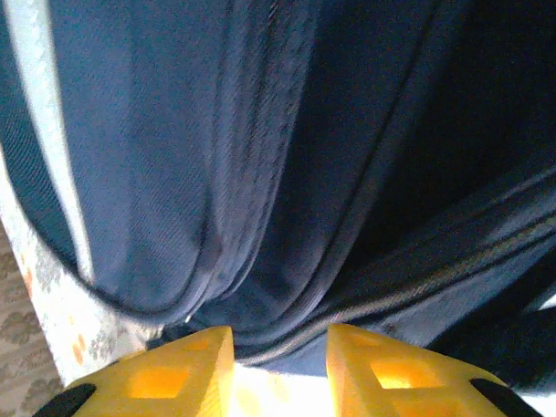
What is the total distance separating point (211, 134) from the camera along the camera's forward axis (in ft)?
0.277

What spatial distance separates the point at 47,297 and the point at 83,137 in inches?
23.91

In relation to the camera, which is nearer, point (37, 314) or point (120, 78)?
point (120, 78)

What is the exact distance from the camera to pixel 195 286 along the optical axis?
107mm

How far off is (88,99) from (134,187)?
0.026 m

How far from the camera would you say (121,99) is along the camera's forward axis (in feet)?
0.299

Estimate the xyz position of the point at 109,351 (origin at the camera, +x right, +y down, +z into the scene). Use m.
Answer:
(-0.210, 0.178, 0.438)

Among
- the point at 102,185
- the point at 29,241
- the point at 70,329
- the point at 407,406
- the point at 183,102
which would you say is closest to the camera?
the point at 407,406

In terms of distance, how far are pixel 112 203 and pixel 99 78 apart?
3.7cm

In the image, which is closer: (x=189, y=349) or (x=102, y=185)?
(x=189, y=349)

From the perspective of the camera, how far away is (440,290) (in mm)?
89

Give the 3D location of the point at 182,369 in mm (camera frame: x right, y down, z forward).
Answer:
(-19, 32, 71)

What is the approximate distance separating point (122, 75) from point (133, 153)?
0.020m

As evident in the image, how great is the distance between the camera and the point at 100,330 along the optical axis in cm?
44.4

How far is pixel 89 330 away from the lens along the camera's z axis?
47.6 centimetres

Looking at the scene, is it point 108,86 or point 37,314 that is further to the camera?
point 37,314

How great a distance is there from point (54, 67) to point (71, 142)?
0.79 inches

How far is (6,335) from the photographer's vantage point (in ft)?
2.197

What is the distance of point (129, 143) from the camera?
9.7 cm

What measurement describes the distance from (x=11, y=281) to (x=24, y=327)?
10.2 centimetres

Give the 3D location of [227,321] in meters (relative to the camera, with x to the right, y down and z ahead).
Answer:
(-0.018, 0.041, 0.130)

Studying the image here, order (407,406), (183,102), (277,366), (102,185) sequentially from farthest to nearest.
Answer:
(277,366)
(102,185)
(183,102)
(407,406)

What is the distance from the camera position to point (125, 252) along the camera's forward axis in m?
0.115
